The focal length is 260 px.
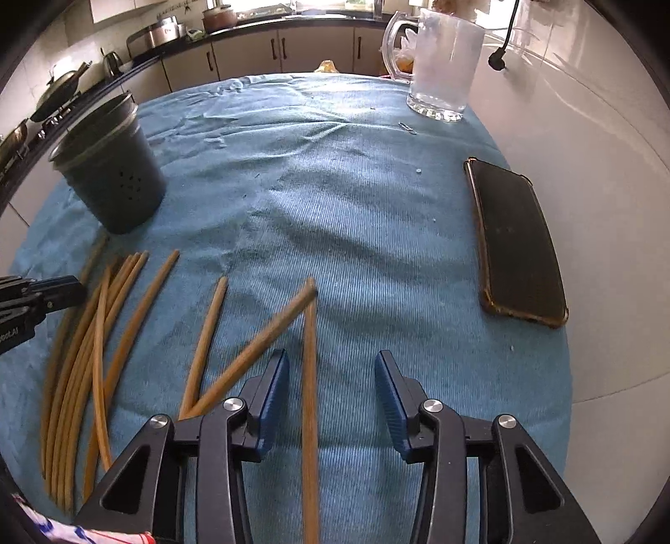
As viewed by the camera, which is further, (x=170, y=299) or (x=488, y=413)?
(x=170, y=299)

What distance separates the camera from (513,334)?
0.432 feet

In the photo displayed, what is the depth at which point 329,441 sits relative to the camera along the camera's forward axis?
0.109m

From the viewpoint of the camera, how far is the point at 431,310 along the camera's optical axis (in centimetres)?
14.0

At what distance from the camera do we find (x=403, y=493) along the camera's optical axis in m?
0.094

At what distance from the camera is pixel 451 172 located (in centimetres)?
19.8

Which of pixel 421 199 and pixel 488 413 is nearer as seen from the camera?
pixel 488 413

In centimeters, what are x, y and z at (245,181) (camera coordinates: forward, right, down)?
(18.8, -6.9, -8.8)

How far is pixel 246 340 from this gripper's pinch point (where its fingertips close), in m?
0.047

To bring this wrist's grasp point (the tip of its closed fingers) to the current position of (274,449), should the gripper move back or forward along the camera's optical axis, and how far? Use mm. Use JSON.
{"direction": "back", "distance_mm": 23}

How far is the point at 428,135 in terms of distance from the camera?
0.226 metres

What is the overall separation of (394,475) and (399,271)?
114mm

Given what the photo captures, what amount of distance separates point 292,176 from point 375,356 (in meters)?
0.147

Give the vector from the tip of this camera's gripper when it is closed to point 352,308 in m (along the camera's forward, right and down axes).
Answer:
(0.011, 0.011, -0.026)

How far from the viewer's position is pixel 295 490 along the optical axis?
0.315 ft

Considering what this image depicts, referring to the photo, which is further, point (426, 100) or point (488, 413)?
point (426, 100)

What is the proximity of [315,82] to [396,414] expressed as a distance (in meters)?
0.424

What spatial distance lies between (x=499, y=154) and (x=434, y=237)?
0.623 ft

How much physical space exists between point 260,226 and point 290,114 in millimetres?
171

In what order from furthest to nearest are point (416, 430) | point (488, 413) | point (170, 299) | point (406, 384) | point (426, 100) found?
point (426, 100) > point (170, 299) > point (488, 413) > point (406, 384) > point (416, 430)

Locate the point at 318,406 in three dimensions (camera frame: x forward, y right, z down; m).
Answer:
(0.117, -0.006, 0.057)

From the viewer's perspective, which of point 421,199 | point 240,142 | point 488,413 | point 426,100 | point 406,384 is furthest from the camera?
point 426,100

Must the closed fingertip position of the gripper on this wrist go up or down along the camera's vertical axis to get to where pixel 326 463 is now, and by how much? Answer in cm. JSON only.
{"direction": "down", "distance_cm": 4.7}

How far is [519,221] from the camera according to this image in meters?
0.163

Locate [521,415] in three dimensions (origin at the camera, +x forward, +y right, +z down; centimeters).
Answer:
(10.8, 11.4, 7.5)

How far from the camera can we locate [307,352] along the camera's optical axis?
127 millimetres

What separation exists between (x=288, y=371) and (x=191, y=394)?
2.17 inches
